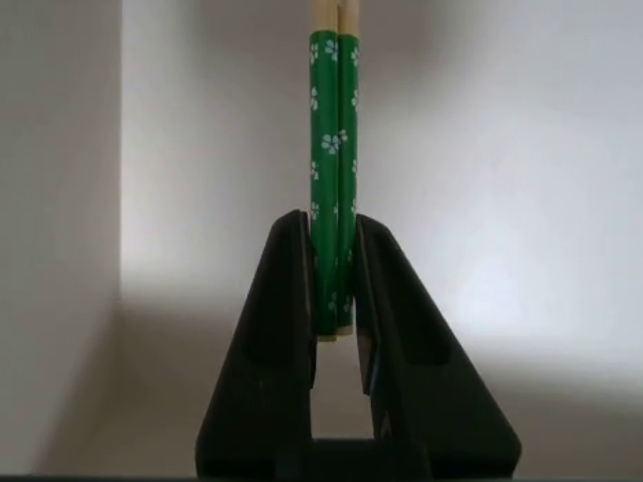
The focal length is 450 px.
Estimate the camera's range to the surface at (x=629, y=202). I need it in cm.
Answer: Approximately 20.0 centimeters.
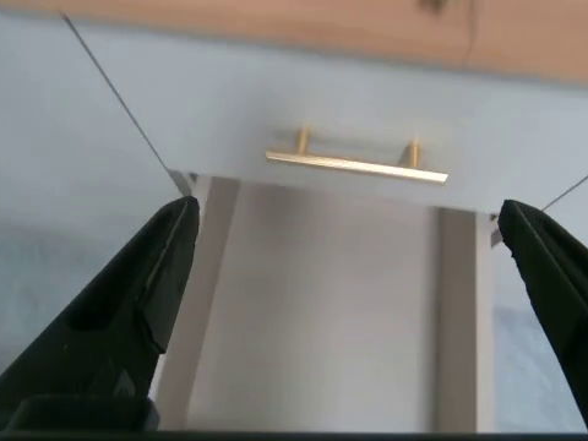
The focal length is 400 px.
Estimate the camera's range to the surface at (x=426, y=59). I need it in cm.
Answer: Approximately 21.6 centimeters.
